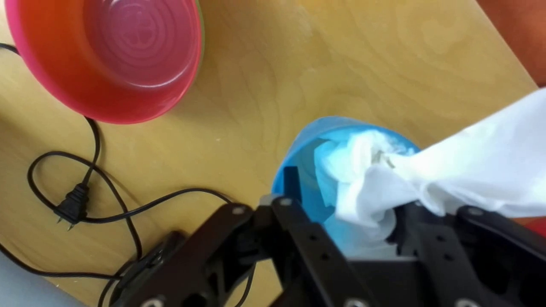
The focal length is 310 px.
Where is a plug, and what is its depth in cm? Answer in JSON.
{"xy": [71, 211], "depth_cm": 29.0}
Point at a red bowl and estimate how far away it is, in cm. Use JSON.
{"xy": [111, 51], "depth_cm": 23.8}
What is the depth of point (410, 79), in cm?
24.5
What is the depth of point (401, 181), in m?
0.126
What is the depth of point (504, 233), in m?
0.105
